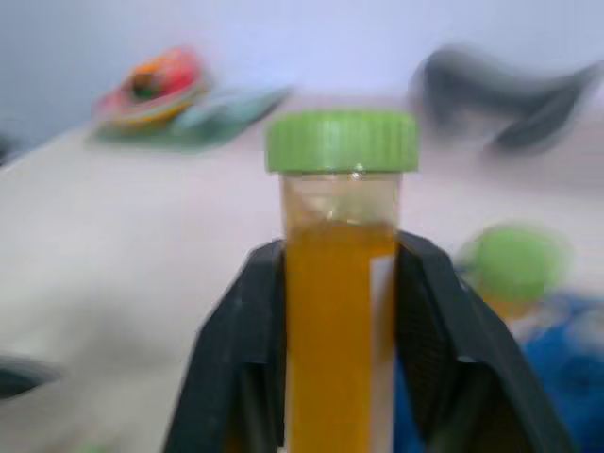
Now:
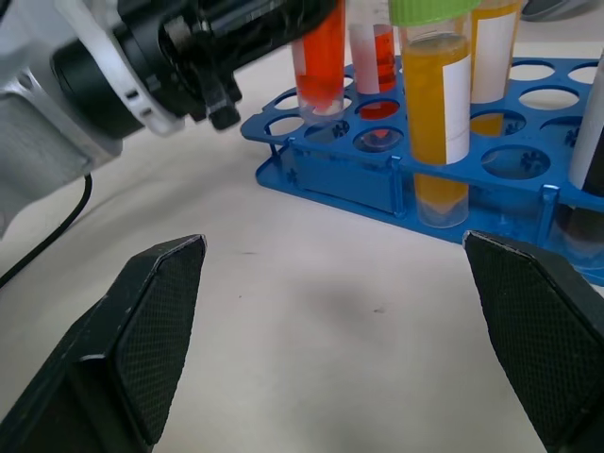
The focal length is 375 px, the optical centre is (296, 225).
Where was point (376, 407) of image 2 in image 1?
out of view
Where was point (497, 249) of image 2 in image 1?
on the gripper
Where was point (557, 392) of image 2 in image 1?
on the gripper
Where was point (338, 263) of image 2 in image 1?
out of view
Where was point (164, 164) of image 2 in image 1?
[129, 361]
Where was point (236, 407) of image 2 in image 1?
out of view
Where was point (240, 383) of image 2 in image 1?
out of view
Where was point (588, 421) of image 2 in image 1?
on the gripper
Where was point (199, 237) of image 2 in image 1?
on the gripper
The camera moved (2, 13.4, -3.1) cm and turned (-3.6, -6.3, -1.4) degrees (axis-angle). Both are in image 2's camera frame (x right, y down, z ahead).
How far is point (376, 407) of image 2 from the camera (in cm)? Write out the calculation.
Same point in image 1: out of view, so can't triangulate
Depth ≈ 13.9 cm
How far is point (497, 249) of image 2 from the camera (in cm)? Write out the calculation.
Same point in image 1: it moves with the camera, so can't triangulate
Depth ≈ 8.4 cm
